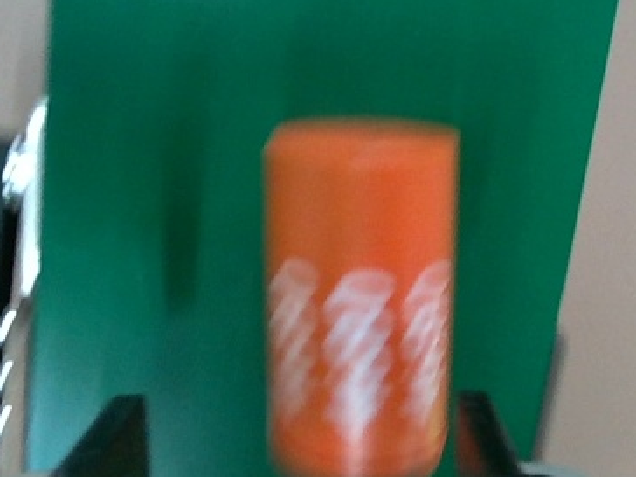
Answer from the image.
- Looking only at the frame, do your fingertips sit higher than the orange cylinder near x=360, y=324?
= no
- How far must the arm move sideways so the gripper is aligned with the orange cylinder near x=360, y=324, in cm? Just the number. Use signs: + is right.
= 1.3
